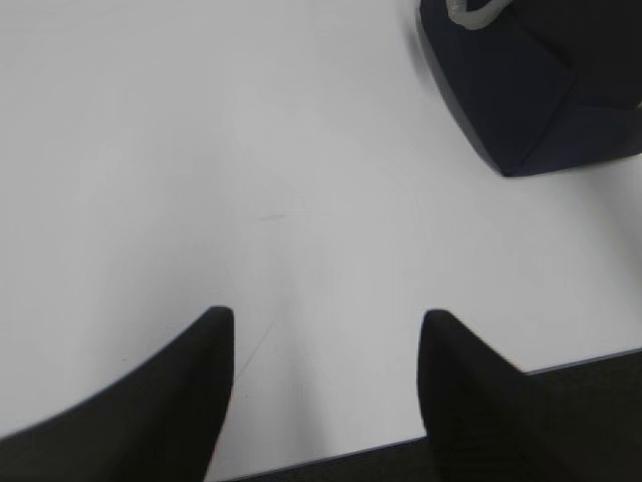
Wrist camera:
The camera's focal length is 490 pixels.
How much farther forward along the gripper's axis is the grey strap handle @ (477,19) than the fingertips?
Still 0.353 m.

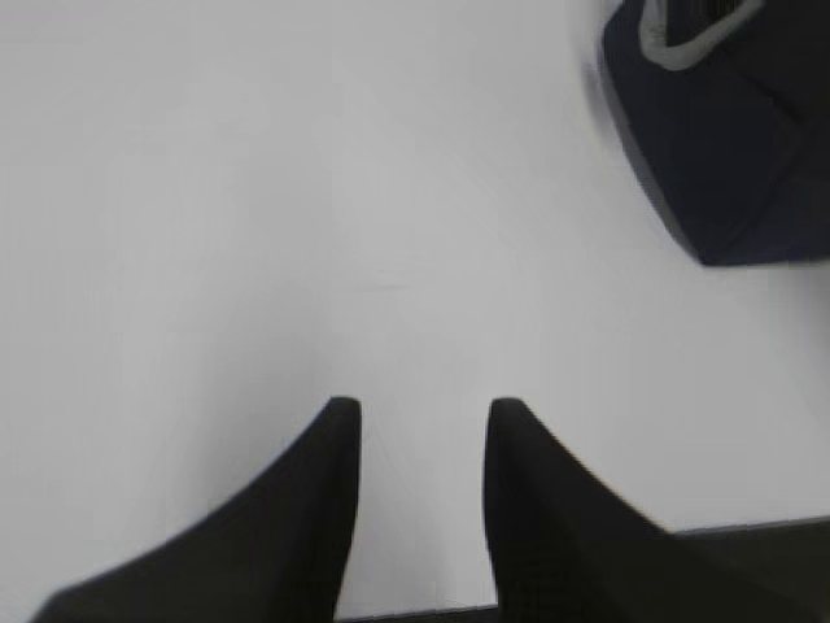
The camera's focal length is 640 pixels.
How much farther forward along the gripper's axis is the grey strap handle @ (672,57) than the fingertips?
Still 0.357 m.

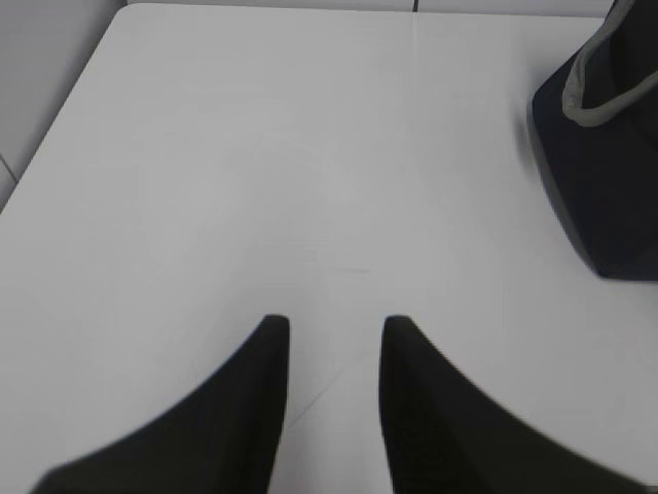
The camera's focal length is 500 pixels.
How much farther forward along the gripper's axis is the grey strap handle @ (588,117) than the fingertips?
Still 0.343 m.

